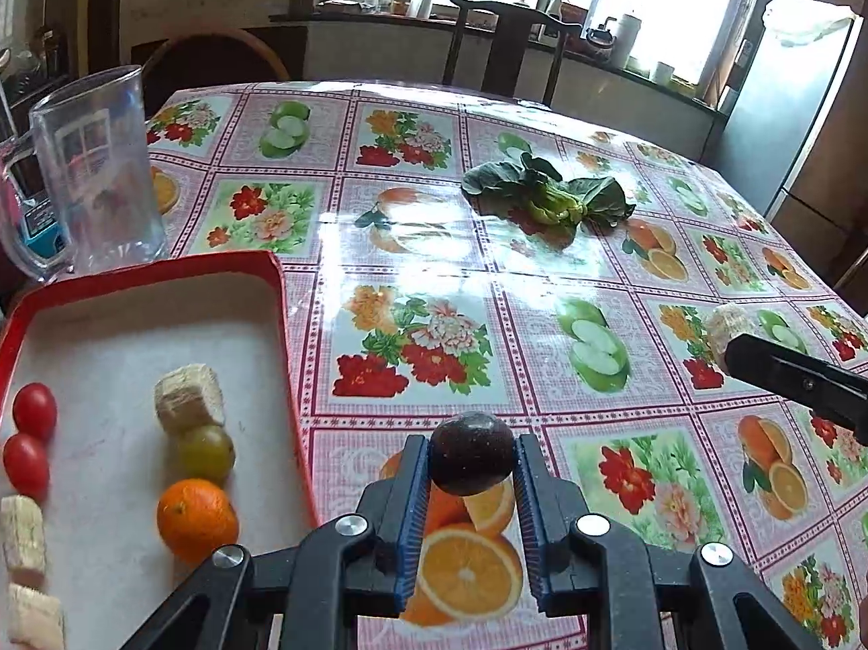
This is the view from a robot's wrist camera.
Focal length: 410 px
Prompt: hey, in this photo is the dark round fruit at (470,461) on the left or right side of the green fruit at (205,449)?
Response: right

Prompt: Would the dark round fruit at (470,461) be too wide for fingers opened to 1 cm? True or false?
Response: True

